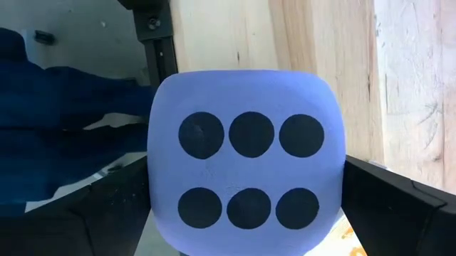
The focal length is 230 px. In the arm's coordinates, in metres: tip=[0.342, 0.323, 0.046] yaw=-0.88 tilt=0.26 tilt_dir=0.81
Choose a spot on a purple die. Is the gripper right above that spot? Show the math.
Purple die: at (245, 160)
Where the gripper would land: (249, 166)
Gap right in the image ≈ -0.004 m
Gap up in the image ≈ 0.008 m
Image right, in the arm's axes = (cos(yaw), sin(yaw)) = (cos(-0.88), sin(-0.88)) = (0.637, -0.771)
Image up, in the arm's axes = (-sin(yaw), cos(yaw)) = (0.771, 0.637)
Move = gap right × image right + gap up × image up = -0.004 × (0.637, -0.771) + 0.008 × (0.771, 0.637) = (0.004, 0.008) m
Target = tip + move = (0.342, 0.323) + (0.004, 0.008) = (0.346, 0.331) m
Distance to move = √(0.004² + 0.008²) = 0.009 m
Lined up (within 0.02 m)? 0.009 < 0.02, so yes
